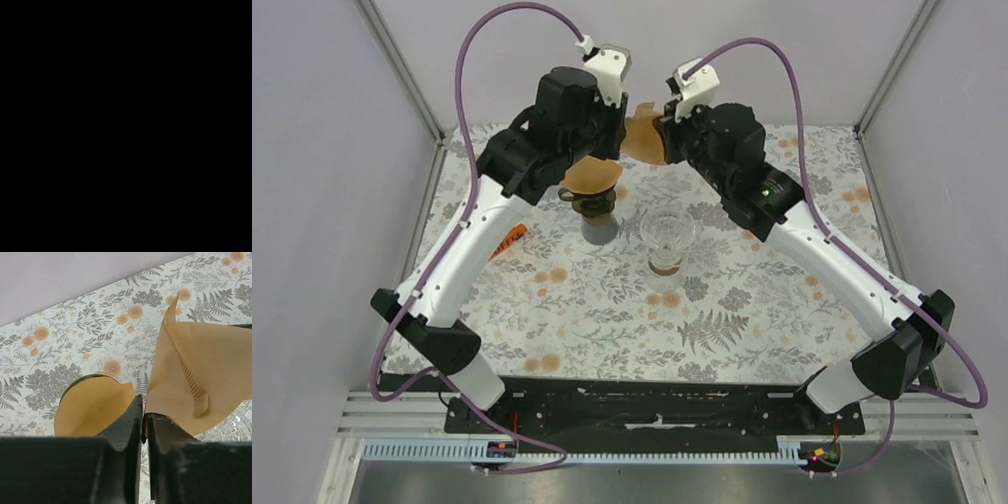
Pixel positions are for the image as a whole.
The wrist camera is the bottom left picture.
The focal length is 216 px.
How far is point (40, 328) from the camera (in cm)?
57.9
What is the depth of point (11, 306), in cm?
54.1
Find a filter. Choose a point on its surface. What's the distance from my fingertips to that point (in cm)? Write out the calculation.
Where the fingertips would meet: pixel (144, 401), depth ≈ 14.9 cm
Filter: pixel (226, 364), depth ≈ 12.3 cm
Ahead = object depth - fingertip depth = 12.3 - 14.9 = -2.6 cm
Right of the fingertips ≈ 4.7 cm
Down from the fingertips ≈ -2.5 cm
Total distance = √(ahead² + right² + down²) = √((-2.6)² + 4.7² + (-2.5)²) = 5.9 cm
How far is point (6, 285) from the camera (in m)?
0.481
